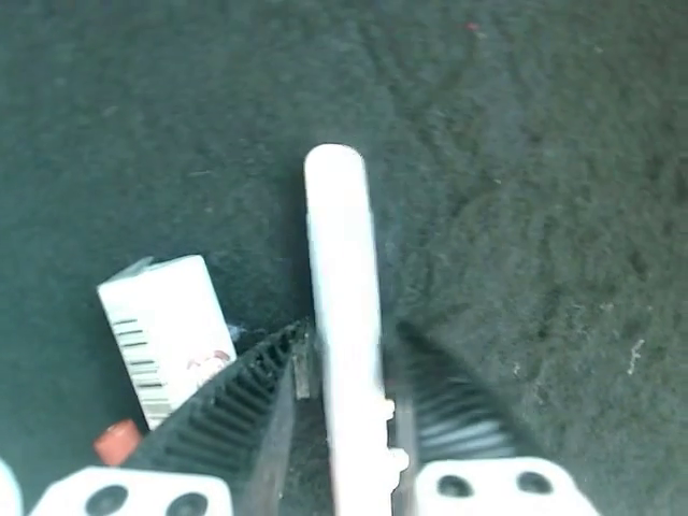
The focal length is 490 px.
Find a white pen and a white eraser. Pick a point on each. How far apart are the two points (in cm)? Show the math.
White pen: at (342, 280), depth ≈ 12.9 cm
White eraser: at (167, 328), depth ≈ 13.6 cm
Offset across the image ≈ 5.1 cm
Depth offset = 13.6 - 12.9 = 0.7 cm
Total distance = √(offset across the image² + depth offset²) = √(5.1² + 0.7²) = 5.1 cm
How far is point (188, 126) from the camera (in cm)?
14.3
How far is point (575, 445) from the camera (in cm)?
16.0
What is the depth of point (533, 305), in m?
0.153
